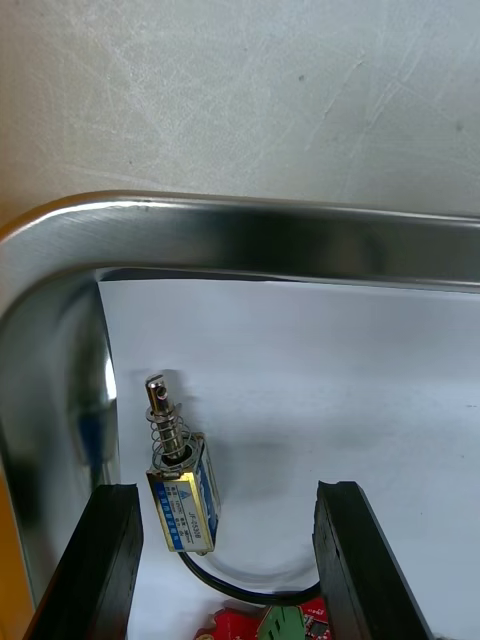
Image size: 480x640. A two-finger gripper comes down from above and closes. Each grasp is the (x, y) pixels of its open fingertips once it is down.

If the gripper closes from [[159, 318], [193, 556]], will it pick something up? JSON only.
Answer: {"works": true}

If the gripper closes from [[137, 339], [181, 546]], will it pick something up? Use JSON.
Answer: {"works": true}

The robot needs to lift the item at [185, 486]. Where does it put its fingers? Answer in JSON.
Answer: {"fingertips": [[116, 463], [244, 445]]}

